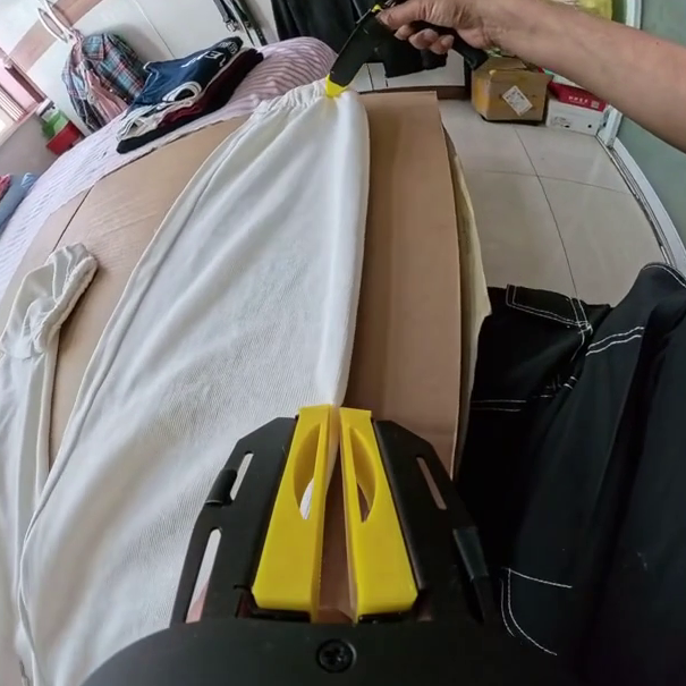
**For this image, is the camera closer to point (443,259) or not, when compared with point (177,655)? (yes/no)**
No.

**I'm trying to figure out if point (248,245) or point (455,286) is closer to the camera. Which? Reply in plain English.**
When point (248,245) and point (455,286) are compared by distance to the camera, the closer is point (455,286).

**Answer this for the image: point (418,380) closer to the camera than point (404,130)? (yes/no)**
Yes.

